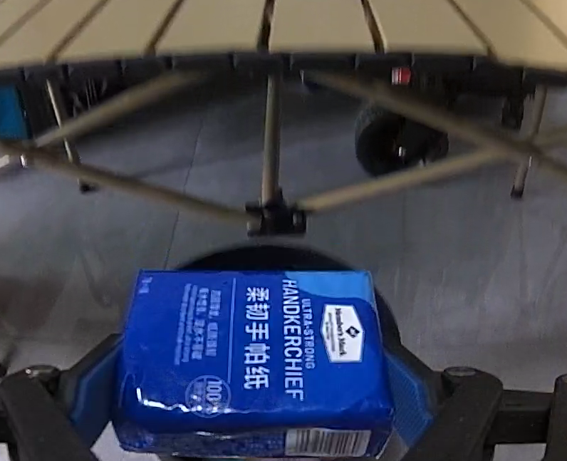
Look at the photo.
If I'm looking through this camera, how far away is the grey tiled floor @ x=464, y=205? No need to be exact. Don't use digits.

ninety-two centimetres

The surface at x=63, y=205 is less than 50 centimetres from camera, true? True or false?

false

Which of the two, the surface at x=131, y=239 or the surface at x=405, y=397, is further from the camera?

the surface at x=131, y=239

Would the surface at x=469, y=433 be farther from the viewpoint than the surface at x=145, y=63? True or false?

false

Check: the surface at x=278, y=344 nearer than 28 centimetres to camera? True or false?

true

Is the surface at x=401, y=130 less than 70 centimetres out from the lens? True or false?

false

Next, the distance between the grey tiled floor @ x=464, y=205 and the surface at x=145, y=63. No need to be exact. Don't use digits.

seventy-eight centimetres

